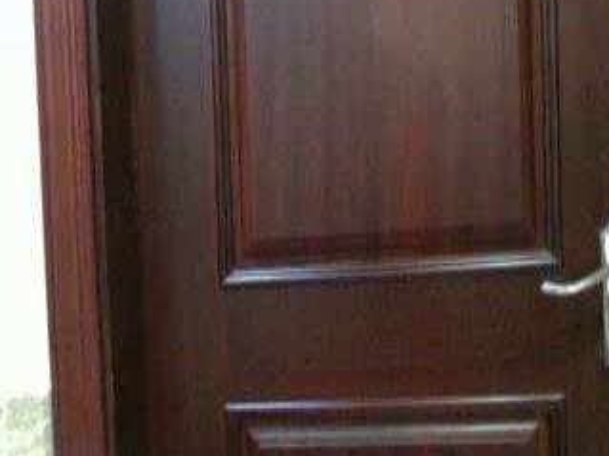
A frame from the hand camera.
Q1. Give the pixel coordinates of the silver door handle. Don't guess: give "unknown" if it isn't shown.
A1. (606, 285)

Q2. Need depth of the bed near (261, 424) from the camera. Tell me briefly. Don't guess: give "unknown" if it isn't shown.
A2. unknown

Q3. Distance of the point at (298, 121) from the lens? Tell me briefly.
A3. It's 834 millimetres away.

